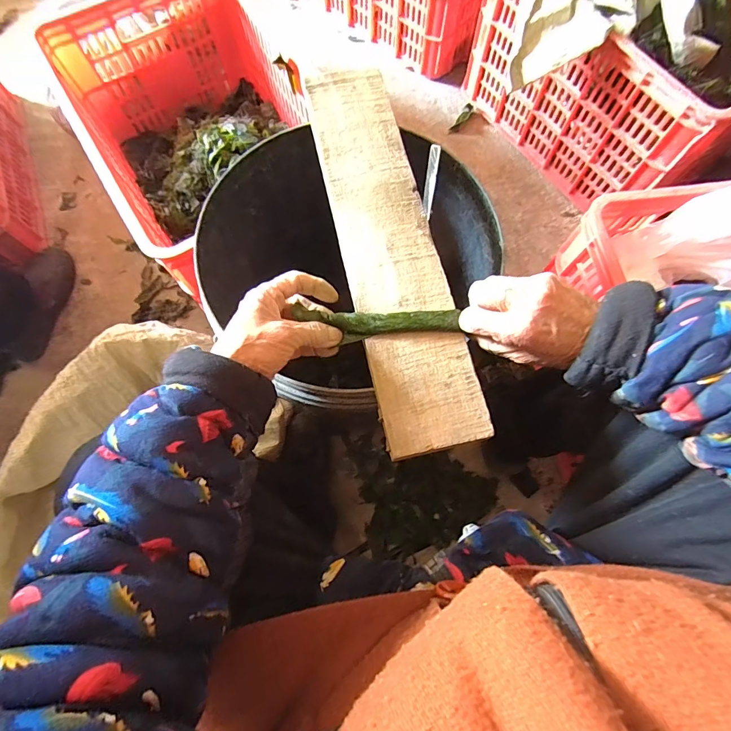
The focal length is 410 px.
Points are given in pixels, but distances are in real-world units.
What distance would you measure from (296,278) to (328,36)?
42.62 inches

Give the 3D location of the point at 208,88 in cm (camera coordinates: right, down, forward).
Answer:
(-33.3, -58.8, 85.9)

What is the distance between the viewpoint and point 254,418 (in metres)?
0.292

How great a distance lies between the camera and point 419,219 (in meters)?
0.383

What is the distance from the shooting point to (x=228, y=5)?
749 mm

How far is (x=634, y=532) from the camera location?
0.335 metres

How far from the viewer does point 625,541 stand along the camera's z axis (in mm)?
337

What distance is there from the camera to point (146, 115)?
836 millimetres

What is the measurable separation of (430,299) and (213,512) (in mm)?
241

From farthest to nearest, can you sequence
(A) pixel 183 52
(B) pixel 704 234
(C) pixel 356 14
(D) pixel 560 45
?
(C) pixel 356 14 > (A) pixel 183 52 > (D) pixel 560 45 > (B) pixel 704 234

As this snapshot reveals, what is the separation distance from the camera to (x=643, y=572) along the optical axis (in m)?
0.311

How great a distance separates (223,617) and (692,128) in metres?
0.864

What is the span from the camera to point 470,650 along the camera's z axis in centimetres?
17.2

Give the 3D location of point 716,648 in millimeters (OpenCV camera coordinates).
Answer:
(135, 109, 156)

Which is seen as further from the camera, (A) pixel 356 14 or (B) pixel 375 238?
(A) pixel 356 14

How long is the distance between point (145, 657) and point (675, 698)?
23.3cm

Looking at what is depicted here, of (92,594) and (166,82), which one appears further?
(166,82)

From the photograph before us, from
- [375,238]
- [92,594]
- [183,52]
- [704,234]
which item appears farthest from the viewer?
[183,52]

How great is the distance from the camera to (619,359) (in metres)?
0.285

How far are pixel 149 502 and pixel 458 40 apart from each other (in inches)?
44.30

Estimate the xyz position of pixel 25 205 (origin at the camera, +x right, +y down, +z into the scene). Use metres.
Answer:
(-0.702, -0.330, 0.836)

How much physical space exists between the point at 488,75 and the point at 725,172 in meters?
0.503

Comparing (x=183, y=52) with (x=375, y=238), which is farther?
(x=183, y=52)
